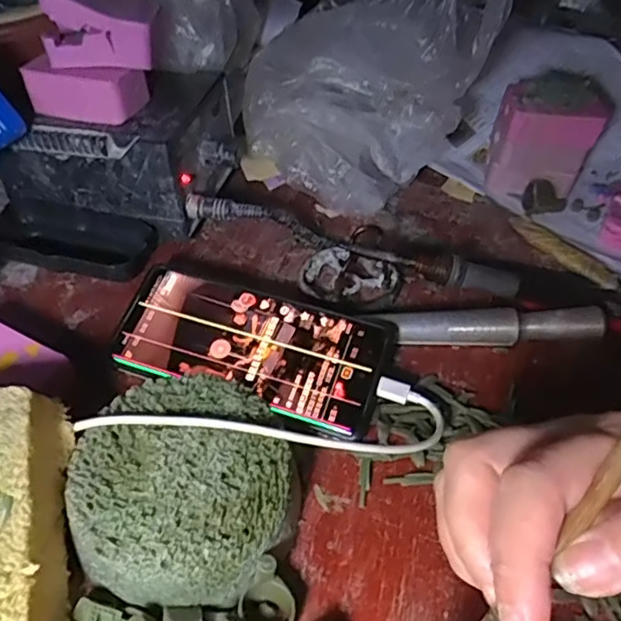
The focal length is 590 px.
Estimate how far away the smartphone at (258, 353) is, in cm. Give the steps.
Opposite edges: (129, 307), (378, 384)
Actual size across the view ≈ 15.8 cm
Size in pixels = √((378 − 129)² + (384 − 307)²) = 261 px
Depth = focal length × actual size ÷ size in pixels = 590 × 15.8 ÷ 261 = 35.7 cm
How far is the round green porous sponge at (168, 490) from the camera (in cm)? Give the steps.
Opposite edges: (64, 490), (299, 490)
Actual size across the view ≈ 11.2 cm
Size in pixels = 299 − 64 = 235 px
Depth = focal length × actual size ÷ size in pixels = 590 × 11.2 ÷ 235 = 28.1 cm
